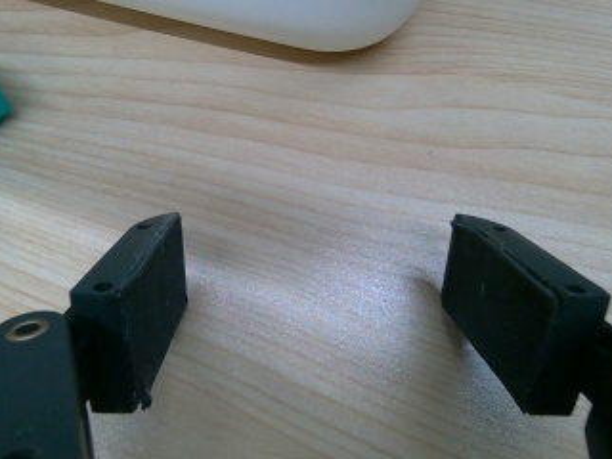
> So how far away from us is pixel <500, 410> in this picture? I need it in m.
0.095
> Between pixel <65, 134> and pixel <245, 341>, what's closest to the camera?
pixel <245, 341>
> Estimate how far from the lens pixel <81, 247> is. I need it in m.
0.108
> How far back from the lens is pixel <243, 186>? I need it in m.
0.120
